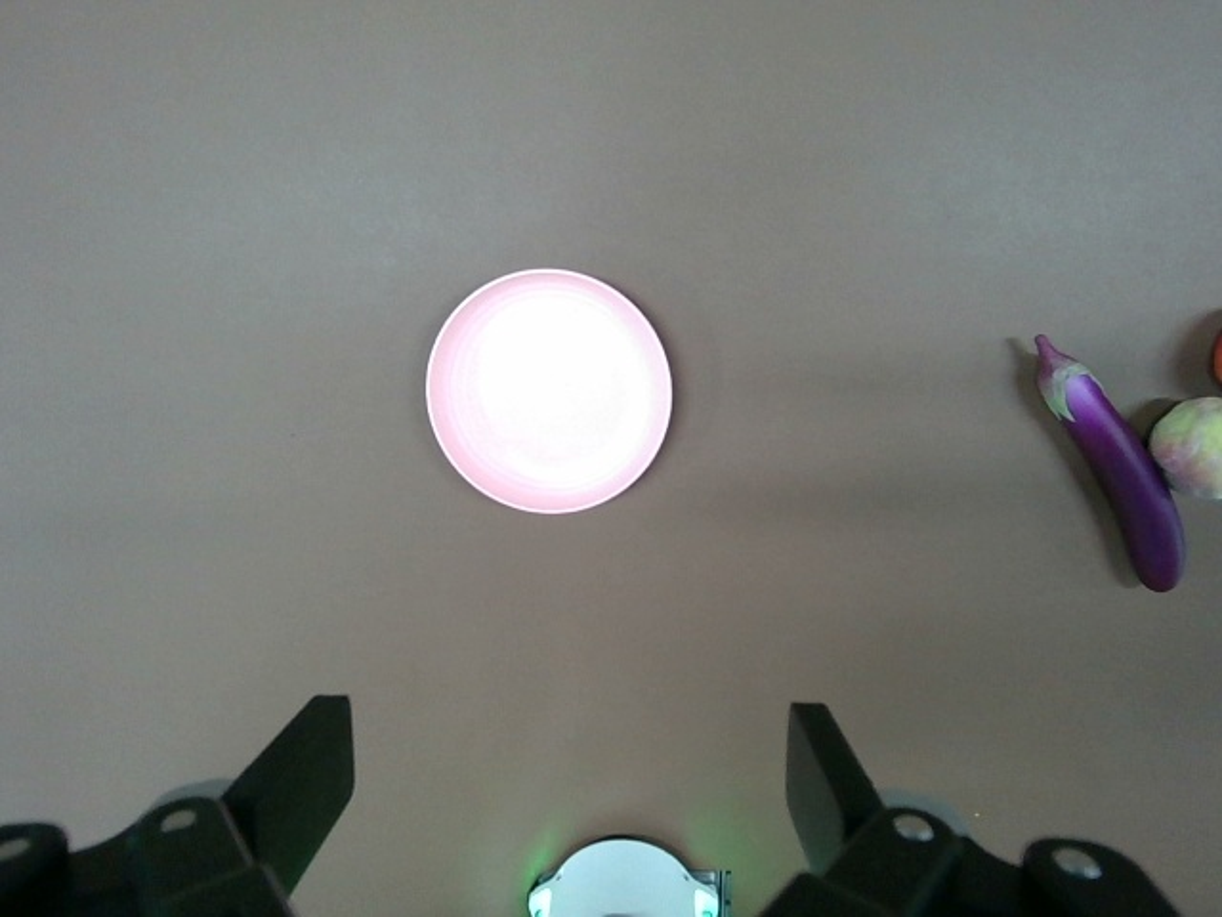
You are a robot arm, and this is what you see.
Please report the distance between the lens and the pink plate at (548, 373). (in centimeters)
Depth: 61.1 centimeters.
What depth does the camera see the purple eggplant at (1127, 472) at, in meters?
0.581 meters or so.
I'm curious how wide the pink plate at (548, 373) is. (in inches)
7.8 inches wide.
